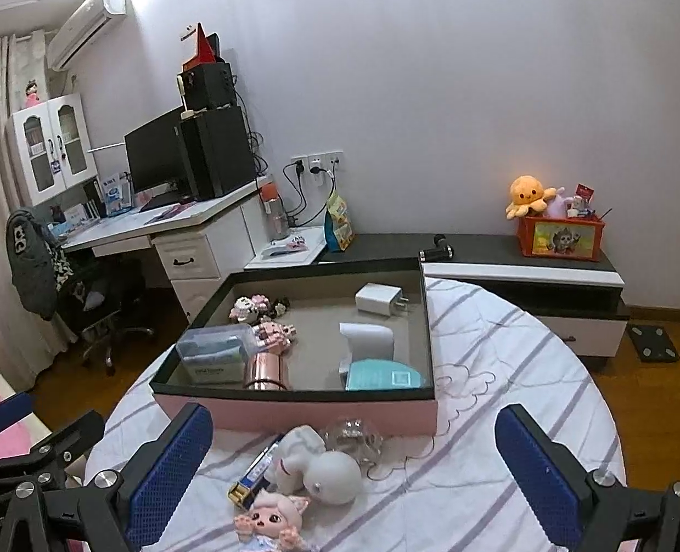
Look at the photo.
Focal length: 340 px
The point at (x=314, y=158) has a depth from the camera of 1.434 m.
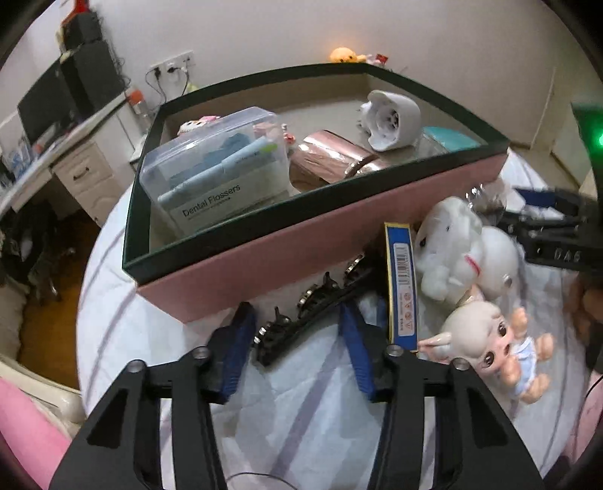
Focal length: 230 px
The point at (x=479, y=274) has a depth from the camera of 0.085 m.
